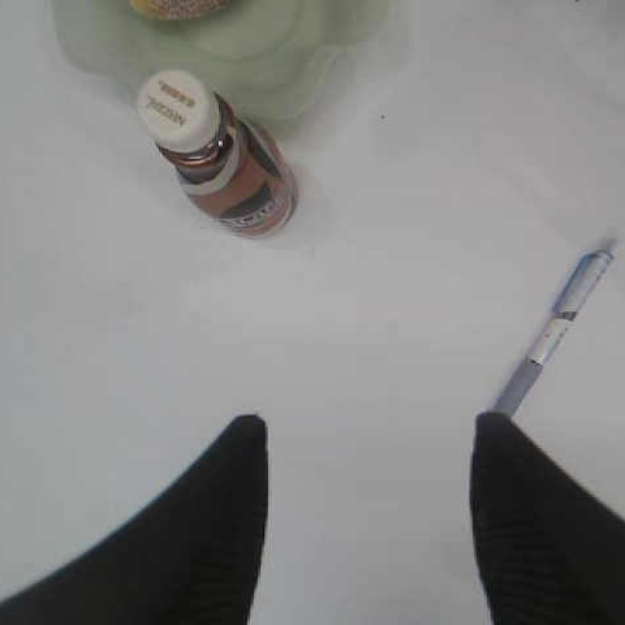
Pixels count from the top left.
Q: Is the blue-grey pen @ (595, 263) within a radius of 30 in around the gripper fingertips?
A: Yes.
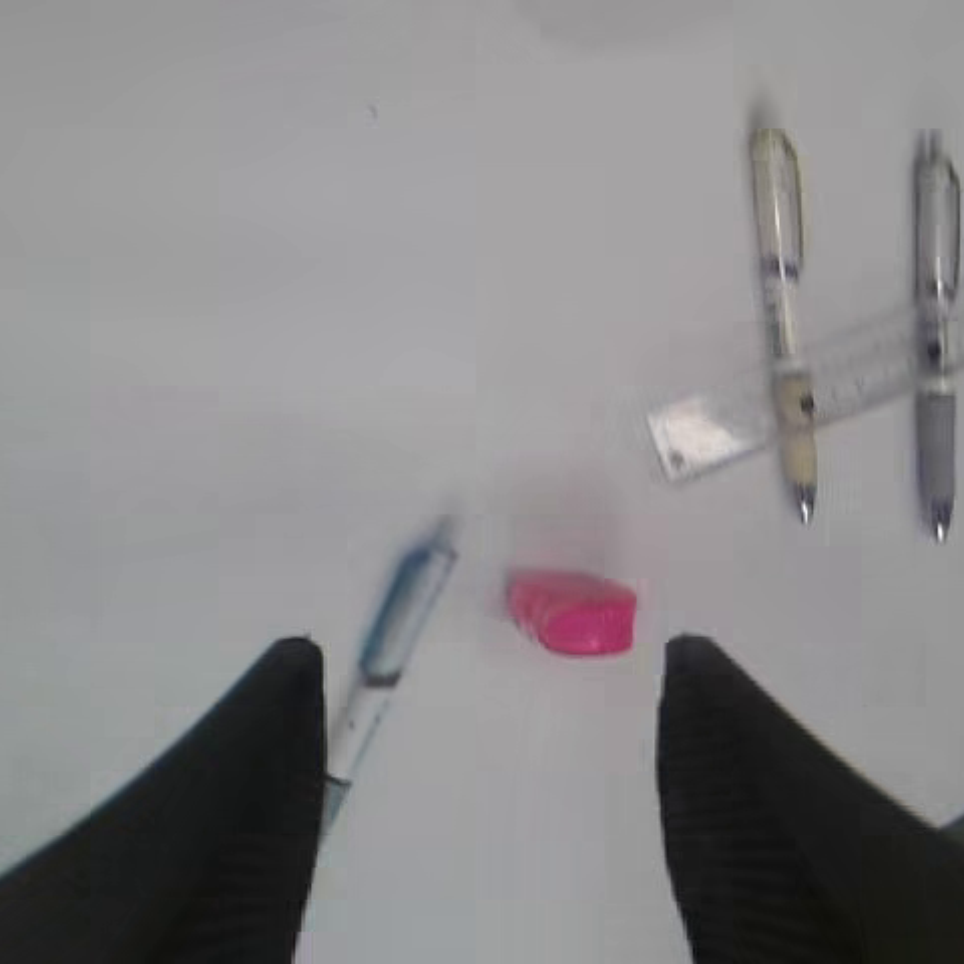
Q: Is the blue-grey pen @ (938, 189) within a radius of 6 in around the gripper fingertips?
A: No.
